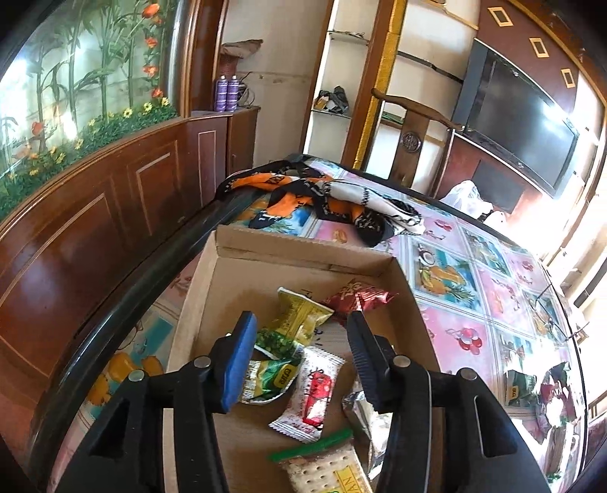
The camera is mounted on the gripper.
How far is point column 473, row 292 from me, looking through this camera in cm? Round it. Answer in a sentence.
Measured from the camera, point column 473, row 292 is 29 cm away.
Distance of point column 418, row 283 relative to point column 228, row 297 in cm? Round it. Answer in a sentence.
Measured in 3D, the distance from point column 228, row 297 to point column 418, row 283 is 24 cm.
What's the range from the camera to point column 228, row 297 in cm? Round it. Answer in a sentence.
Along the camera's viewing axis, point column 228, row 297 is 21 cm out.
What's the distance to point column 338, row 399 from the camera position in cm? Round it. Answer in a sentence.
Along the camera's viewing axis, point column 338, row 399 is 16 cm out.
